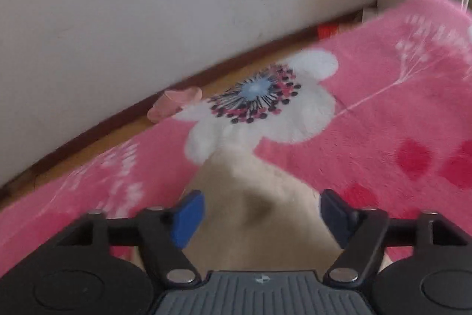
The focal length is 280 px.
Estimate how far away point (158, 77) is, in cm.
107.9
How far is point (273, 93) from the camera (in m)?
0.377
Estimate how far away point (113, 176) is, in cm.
33.0
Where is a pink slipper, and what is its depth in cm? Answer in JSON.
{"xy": [175, 102], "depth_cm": 103.2}
